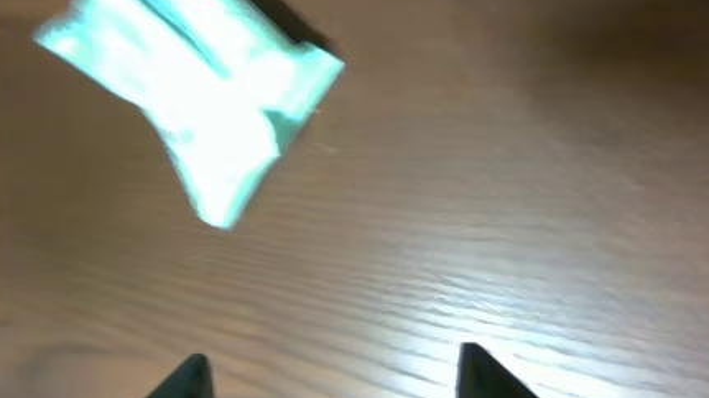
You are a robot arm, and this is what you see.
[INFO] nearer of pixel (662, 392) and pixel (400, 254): pixel (662, 392)
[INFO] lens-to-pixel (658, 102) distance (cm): 16.1
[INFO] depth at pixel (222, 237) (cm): 24.3
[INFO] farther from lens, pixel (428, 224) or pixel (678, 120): pixel (428, 224)
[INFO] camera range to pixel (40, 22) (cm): 28.9
